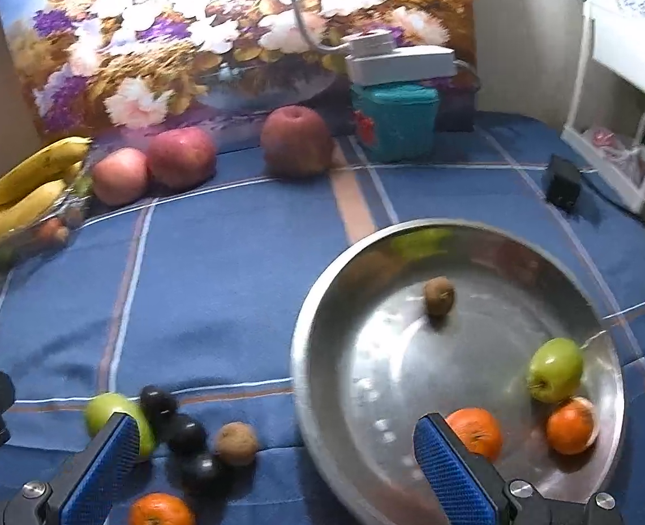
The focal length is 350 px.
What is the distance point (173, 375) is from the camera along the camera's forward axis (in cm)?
21.3

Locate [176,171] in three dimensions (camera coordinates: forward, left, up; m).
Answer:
(0.344, 0.153, 0.103)

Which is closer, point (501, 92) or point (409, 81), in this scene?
point (409, 81)

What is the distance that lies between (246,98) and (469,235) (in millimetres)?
295

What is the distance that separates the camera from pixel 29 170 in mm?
287

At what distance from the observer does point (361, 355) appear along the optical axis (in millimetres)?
222

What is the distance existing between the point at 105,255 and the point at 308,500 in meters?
0.294

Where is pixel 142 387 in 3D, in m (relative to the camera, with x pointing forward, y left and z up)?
(0.206, 0.125, -0.085)

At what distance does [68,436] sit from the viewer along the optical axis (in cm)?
17.6

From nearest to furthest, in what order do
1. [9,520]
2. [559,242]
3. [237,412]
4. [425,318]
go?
[9,520] < [237,412] < [425,318] < [559,242]

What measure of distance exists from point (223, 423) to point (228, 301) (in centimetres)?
9.5

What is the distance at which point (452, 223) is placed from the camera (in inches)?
10.24

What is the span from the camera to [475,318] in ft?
0.787

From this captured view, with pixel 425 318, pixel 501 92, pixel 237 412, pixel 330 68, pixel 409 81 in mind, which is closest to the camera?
pixel 237 412

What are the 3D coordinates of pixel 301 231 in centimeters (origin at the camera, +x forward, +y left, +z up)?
(30.3, 1.8, 2.7)

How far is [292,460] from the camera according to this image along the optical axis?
0.175 metres

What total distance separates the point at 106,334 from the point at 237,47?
33.9 cm

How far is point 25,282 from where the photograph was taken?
0.287m

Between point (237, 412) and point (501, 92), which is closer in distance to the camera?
point (237, 412)

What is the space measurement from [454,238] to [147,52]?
0.384m

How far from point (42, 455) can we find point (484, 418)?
0.300 metres

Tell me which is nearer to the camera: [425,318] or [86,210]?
[425,318]

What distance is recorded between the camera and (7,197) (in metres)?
0.293
